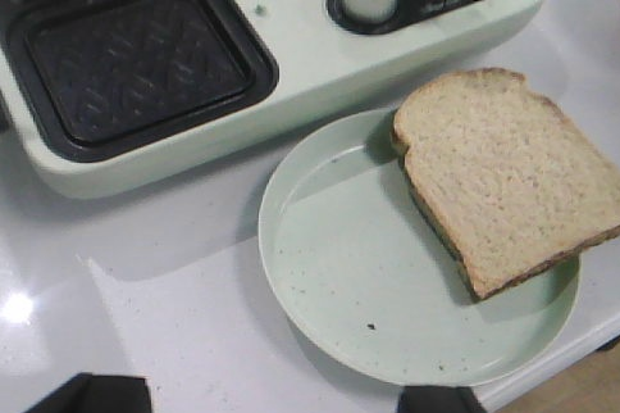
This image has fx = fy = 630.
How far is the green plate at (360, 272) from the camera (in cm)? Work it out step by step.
Real size ≈ 18.0 cm
Edge pixels: (277, 168), (523, 362)
Size in the image = sqrt((523 - 277)^2 + (362 - 168)^2) = 313 px
Depth = focal length * real size / size in the image = 630 * 18.0 / 313 = 36.2 cm
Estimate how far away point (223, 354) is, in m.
0.349
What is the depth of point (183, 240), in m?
0.381
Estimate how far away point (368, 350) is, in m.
0.348
